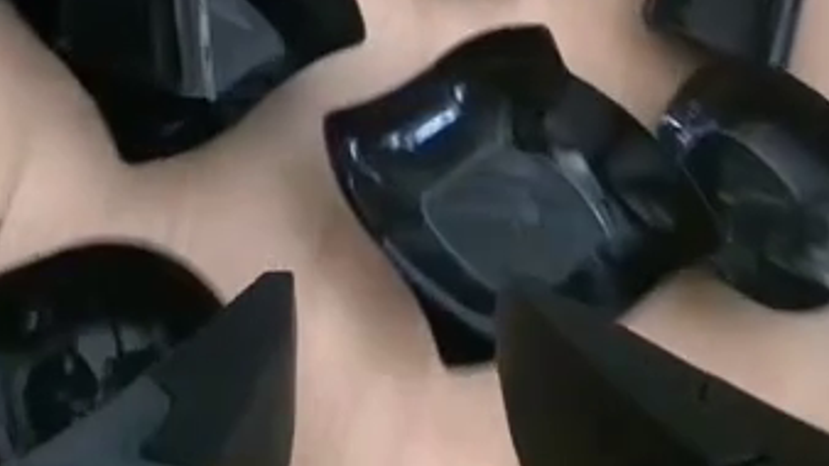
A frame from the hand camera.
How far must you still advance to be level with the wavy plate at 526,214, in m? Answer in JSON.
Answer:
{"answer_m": 0.13}
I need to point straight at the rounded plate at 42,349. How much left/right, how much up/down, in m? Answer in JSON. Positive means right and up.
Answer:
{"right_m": -0.09, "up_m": -0.07}
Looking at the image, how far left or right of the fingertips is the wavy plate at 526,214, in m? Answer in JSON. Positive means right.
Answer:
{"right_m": 0.06}
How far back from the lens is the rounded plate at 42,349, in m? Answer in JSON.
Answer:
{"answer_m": 0.23}
